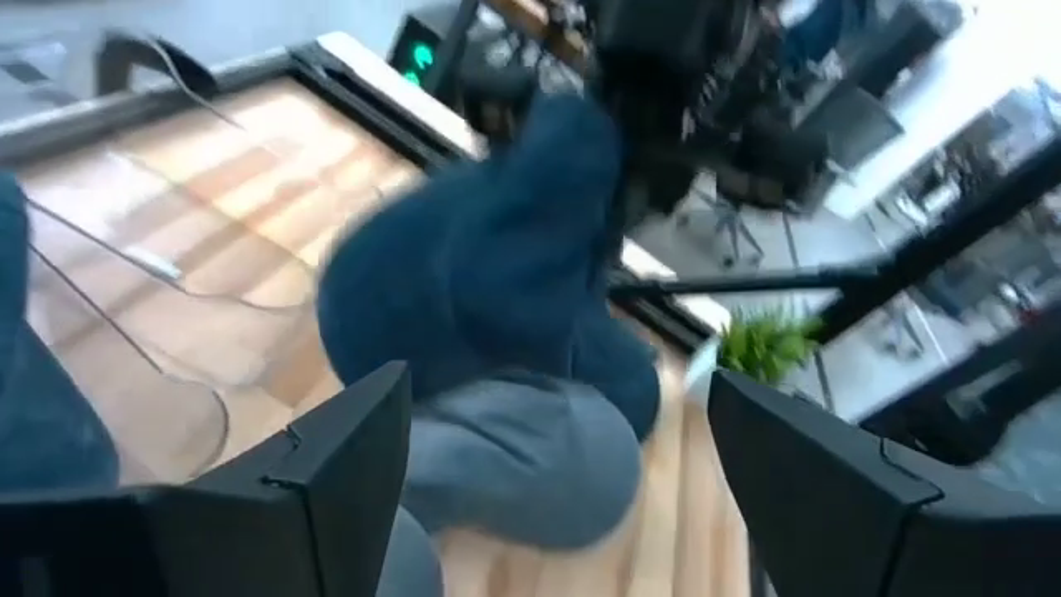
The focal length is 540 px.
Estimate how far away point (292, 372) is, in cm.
42.3
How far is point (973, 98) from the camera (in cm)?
370.0
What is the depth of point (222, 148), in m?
0.534
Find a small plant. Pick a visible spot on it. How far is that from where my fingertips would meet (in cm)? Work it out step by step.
Where the fingertips would meet: pixel (583, 397), depth ≈ 11.0 cm
Small plant: pixel (768, 345), depth ≈ 60.7 cm
Ahead = object depth − fingertip depth = 60.7 − 11.0 = 49.7 cm
Right of the fingertips ≈ 25.6 cm
Down from the fingertips ≈ 2.9 cm
Straight-line distance = √(ahead² + right² + down²) = √(49.7² + 25.6² + 2.9²) = 56.0 cm
